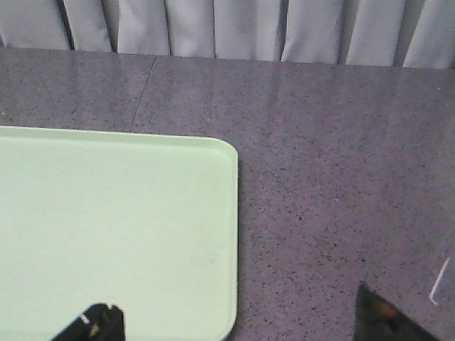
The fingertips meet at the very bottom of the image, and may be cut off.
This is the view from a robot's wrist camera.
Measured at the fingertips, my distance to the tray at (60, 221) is 322 mm.
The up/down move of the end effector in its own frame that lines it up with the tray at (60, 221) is 80 mm down.
